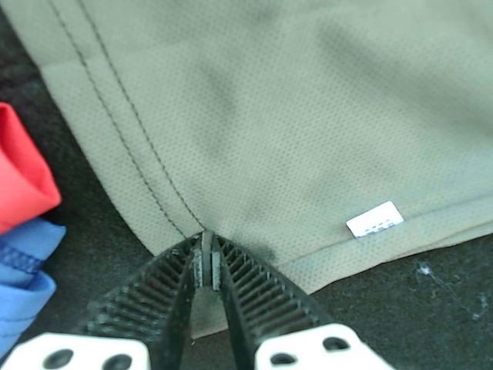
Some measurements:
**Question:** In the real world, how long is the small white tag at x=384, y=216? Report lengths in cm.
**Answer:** close to 2 centimetres

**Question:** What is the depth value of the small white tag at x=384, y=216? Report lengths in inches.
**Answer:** Maybe 6 inches.

